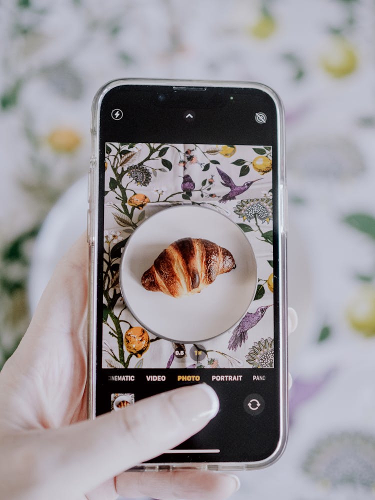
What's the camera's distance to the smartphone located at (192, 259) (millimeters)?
~259 mm
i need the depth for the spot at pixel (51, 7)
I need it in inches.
~14.4 in
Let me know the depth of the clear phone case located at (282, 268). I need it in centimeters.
~26.9 cm
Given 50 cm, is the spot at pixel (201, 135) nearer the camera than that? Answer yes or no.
Yes
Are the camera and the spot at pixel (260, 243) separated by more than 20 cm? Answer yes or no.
Yes
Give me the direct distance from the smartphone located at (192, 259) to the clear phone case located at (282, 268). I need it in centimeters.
~3.6 cm
